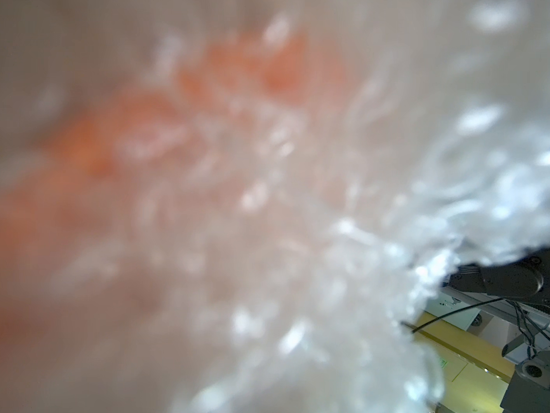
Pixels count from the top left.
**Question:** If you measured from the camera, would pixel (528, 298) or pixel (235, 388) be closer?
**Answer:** Going with pixel (235, 388).

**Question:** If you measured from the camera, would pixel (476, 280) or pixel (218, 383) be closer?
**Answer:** Going with pixel (218, 383).

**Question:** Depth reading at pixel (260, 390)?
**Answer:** Pixel (260, 390) sits about 0.049 m away.

